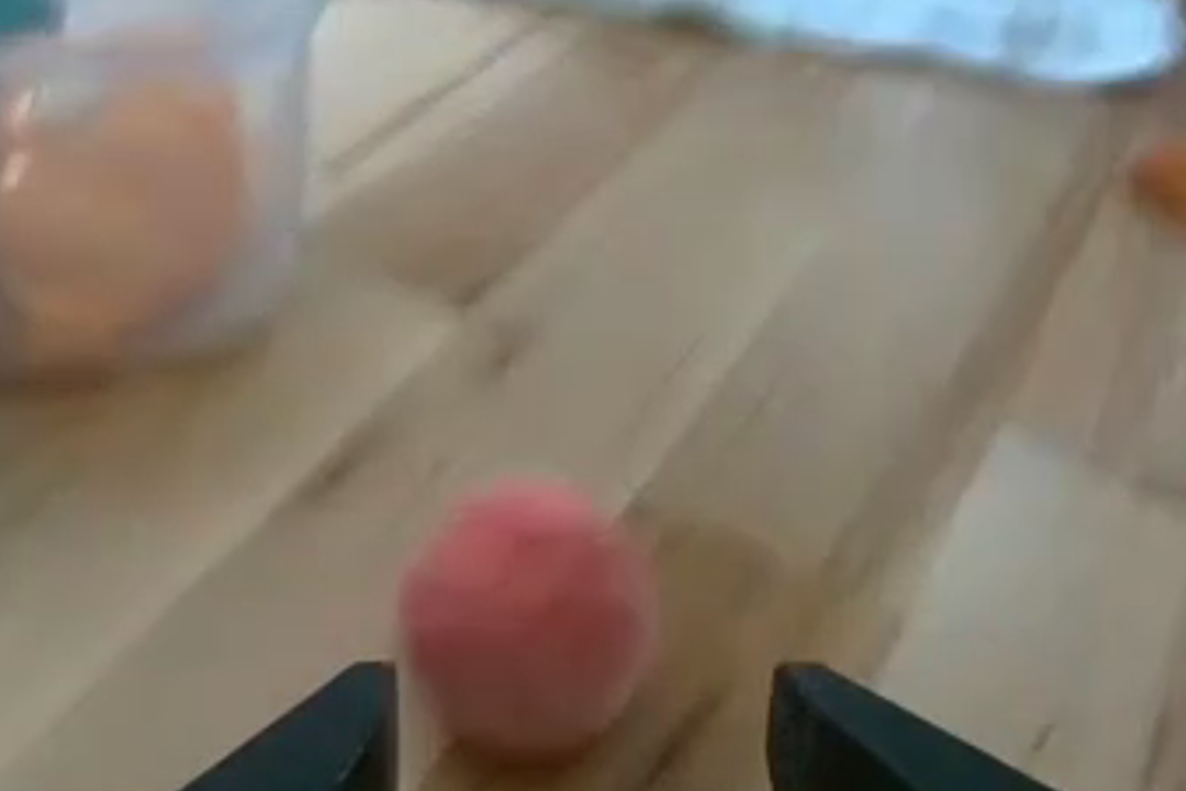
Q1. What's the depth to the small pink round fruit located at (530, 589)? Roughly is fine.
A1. approximately 5 inches

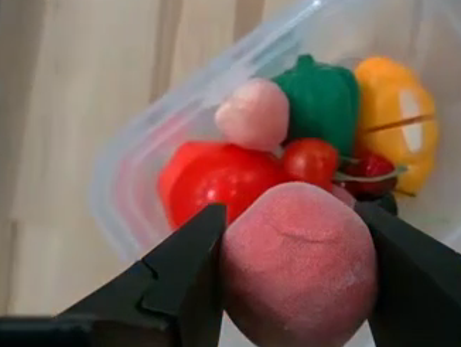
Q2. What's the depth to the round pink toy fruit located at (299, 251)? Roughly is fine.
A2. approximately 3 inches

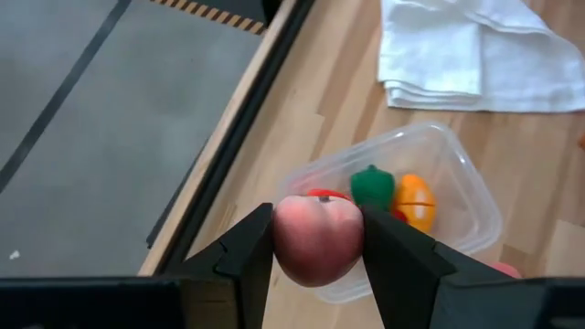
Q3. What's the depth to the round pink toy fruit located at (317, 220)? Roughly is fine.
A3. approximately 4 inches

